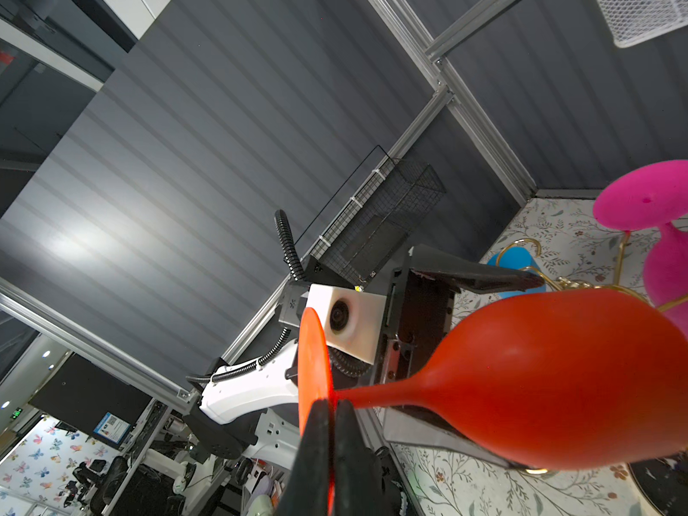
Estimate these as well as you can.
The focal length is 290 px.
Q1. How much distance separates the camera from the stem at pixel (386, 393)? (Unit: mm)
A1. around 117 millimeters

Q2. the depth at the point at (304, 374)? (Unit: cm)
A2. around 11.9 centimeters

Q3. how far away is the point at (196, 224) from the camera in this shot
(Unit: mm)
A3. around 669 millimeters

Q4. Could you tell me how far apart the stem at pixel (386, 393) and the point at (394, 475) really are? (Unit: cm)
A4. around 63.7 centimeters

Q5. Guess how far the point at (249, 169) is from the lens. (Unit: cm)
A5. around 67.6 centimeters

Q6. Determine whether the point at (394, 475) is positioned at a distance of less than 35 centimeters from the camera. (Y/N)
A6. N

